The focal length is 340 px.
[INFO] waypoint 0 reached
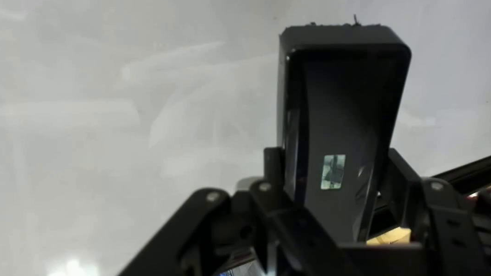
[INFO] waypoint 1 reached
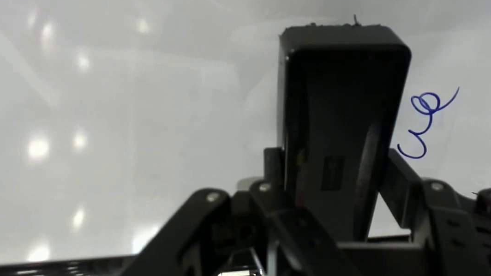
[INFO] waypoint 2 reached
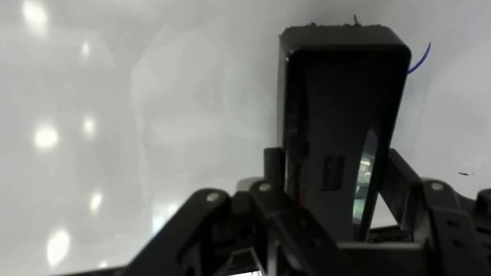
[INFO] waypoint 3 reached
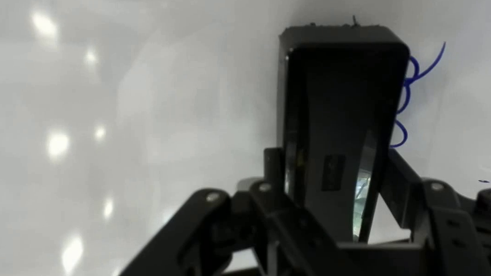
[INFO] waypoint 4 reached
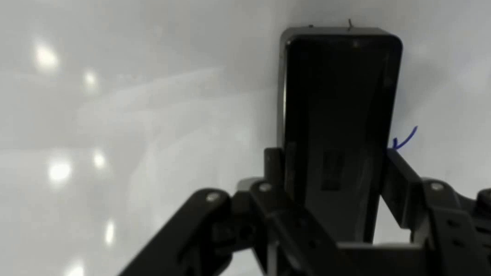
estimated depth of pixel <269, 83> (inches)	6.5
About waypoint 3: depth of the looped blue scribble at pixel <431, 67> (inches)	6.7
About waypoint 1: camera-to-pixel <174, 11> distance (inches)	7.6
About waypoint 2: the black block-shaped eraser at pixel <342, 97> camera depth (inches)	5.4
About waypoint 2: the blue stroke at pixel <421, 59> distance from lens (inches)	7.4
